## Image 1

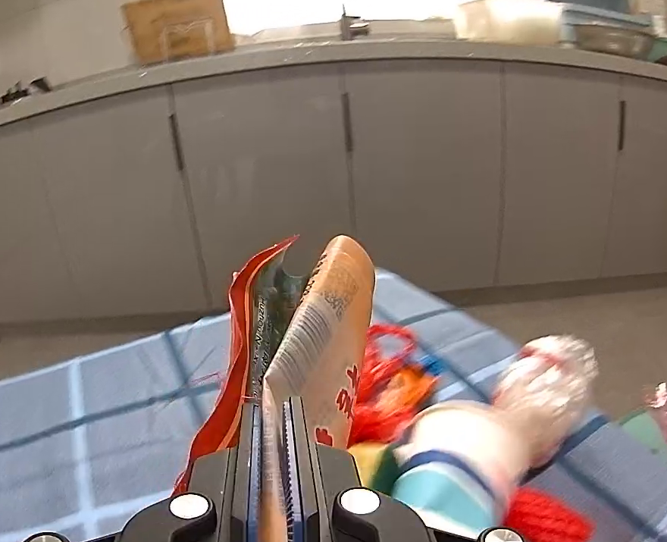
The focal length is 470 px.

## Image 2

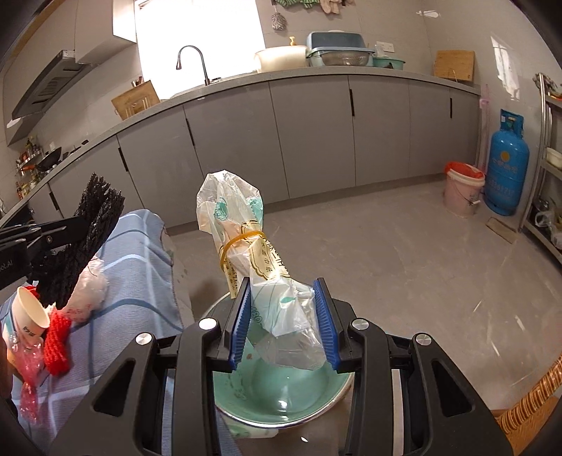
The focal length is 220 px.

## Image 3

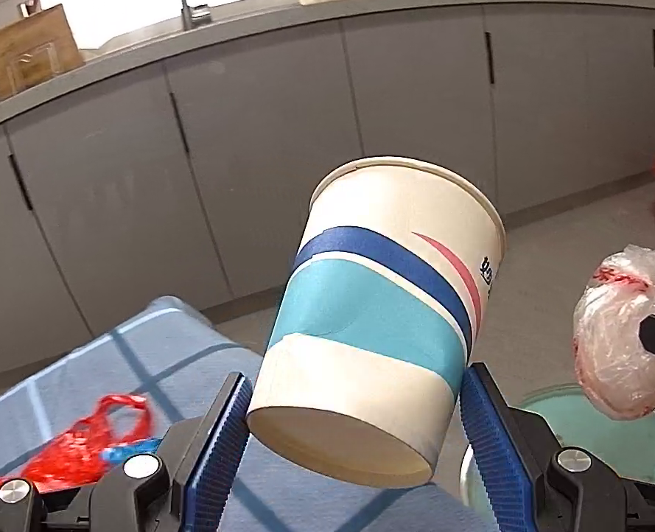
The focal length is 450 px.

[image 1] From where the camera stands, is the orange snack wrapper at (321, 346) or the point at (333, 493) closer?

Of the point at (333, 493) and the orange snack wrapper at (321, 346), the one nearer the lens is the point at (333, 493).

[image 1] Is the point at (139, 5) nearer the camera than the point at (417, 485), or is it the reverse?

Of the point at (139, 5) and the point at (417, 485), the one in front from the camera's view is the point at (417, 485).

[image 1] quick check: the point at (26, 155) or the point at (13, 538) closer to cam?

The nearer to the camera, of the point at (26, 155) and the point at (13, 538), is the point at (13, 538).

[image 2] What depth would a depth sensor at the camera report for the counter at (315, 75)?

The counter at (315, 75) has a depth from the camera of 33.2 inches.

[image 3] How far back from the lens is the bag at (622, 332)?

In camera coordinates, the bag at (622, 332) has a depth of 7.5 inches.

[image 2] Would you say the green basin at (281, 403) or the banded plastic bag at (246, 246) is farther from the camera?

Of the green basin at (281, 403) and the banded plastic bag at (246, 246), the more remote from the camera is the green basin.

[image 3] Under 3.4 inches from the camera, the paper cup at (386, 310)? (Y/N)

N

